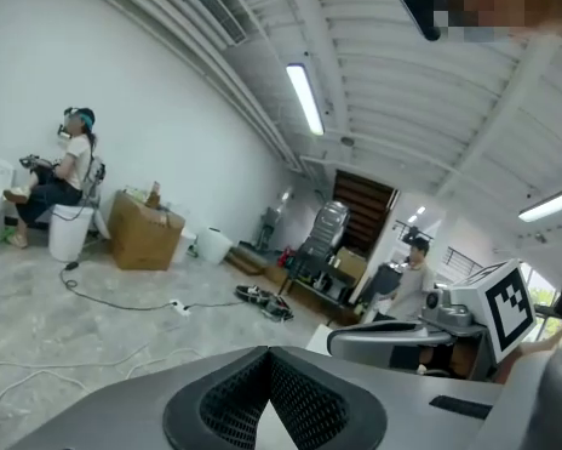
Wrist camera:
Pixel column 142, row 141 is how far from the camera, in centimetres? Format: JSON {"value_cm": 182.7}
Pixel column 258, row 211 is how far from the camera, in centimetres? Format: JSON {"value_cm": 439.2}
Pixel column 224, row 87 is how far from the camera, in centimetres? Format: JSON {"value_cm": 238.6}
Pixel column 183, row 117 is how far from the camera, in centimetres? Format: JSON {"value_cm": 216.3}
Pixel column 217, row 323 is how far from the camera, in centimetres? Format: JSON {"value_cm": 140.4}
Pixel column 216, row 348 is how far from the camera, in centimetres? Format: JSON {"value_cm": 109.1}
